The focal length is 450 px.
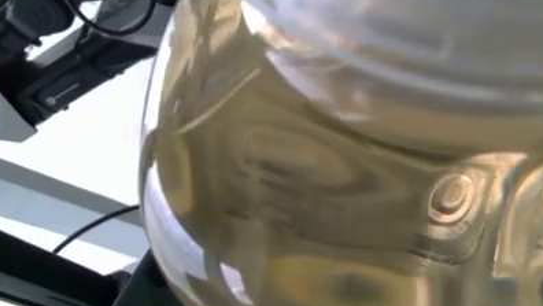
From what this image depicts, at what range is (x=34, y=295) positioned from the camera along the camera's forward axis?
29.9 centimetres

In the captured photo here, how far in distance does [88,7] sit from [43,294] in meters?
0.346

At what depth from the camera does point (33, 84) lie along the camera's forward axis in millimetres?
585

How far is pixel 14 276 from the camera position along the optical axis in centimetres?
28.1

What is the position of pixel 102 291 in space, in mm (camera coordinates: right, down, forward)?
(-120, 99, 330)

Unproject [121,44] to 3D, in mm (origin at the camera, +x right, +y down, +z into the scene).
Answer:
(-172, -126, 546)

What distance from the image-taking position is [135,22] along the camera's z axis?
50.3 cm

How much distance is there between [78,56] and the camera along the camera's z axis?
56.5 centimetres

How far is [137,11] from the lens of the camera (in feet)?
1.649

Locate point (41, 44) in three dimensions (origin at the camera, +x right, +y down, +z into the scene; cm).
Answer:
(-27.4, -13.0, 57.3)

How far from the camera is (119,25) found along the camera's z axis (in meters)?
0.513

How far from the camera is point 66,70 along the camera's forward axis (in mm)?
575

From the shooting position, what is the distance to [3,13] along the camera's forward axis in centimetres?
53.6
